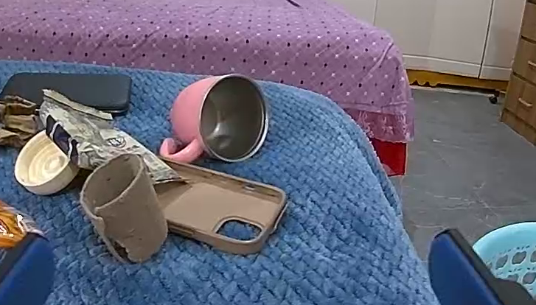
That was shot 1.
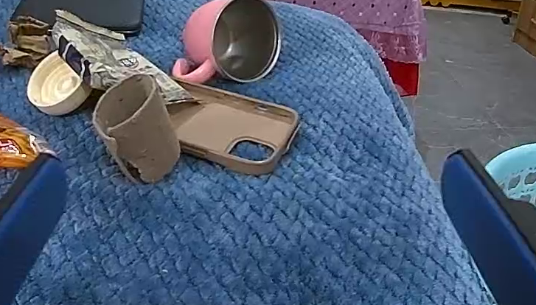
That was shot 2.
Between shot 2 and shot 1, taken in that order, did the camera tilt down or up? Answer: Up.
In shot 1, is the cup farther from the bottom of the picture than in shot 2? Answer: No.
